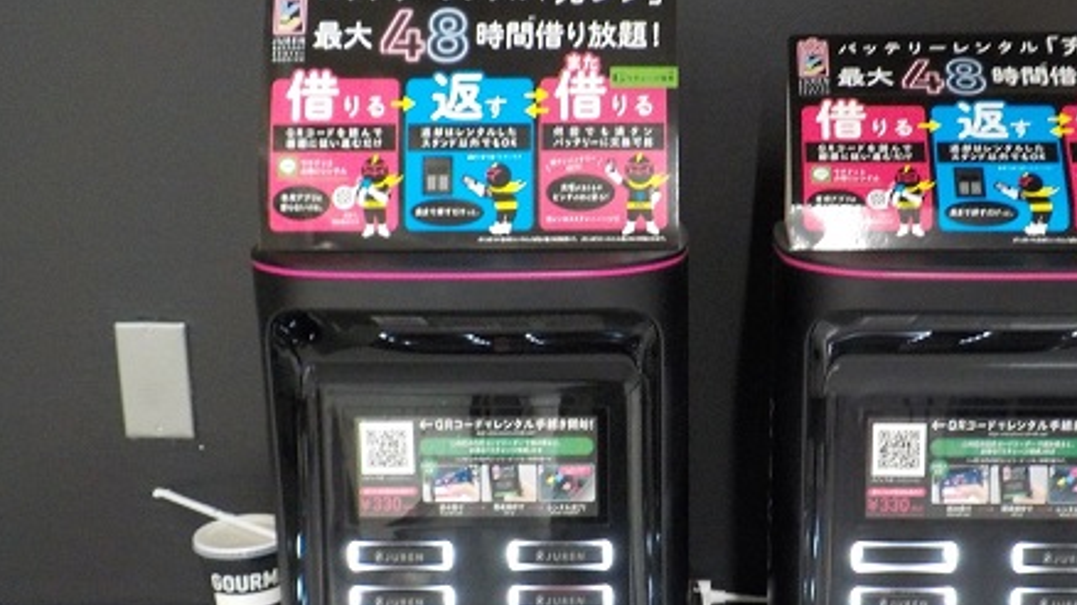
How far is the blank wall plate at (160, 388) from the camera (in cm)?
129.2
